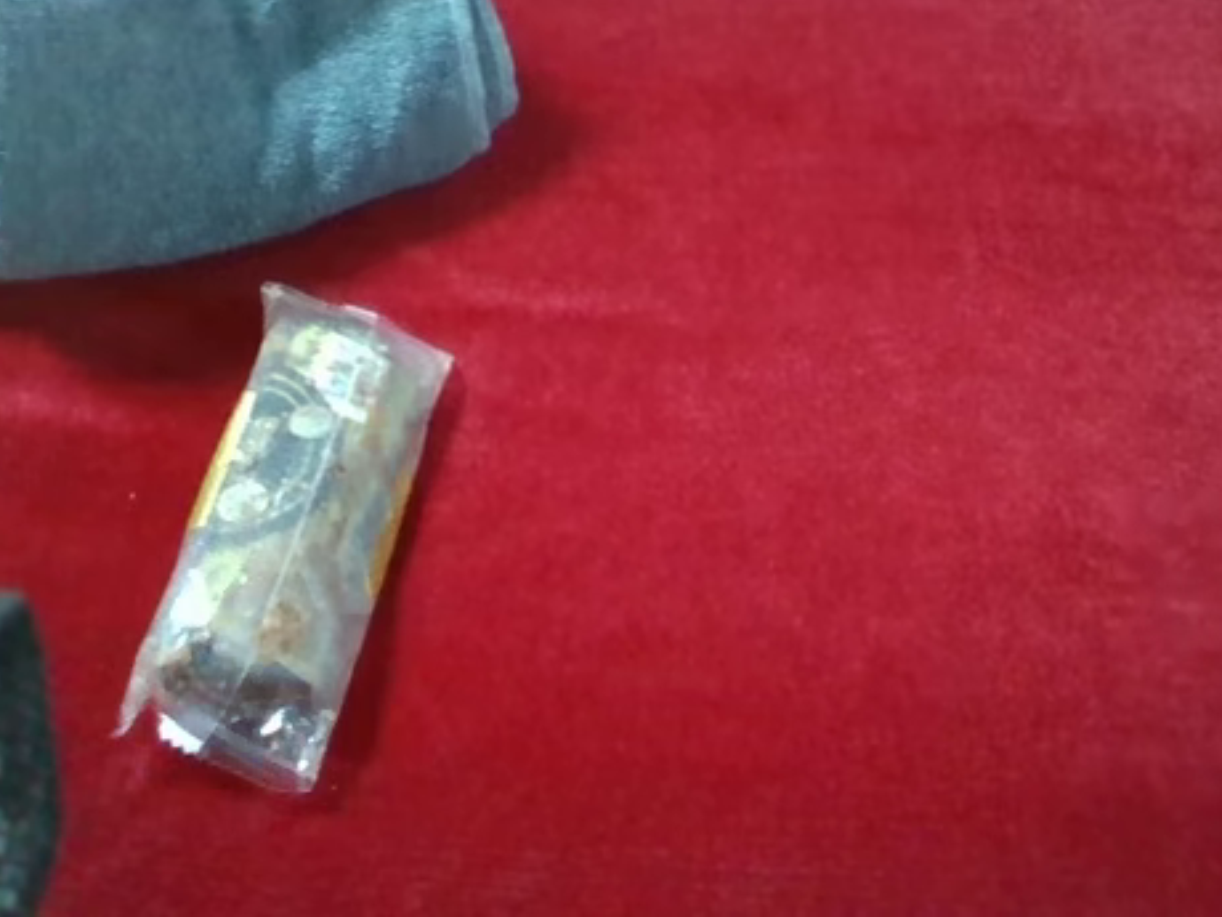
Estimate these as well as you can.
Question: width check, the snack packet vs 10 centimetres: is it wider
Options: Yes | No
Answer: No

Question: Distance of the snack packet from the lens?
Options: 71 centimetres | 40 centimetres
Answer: 40 centimetres

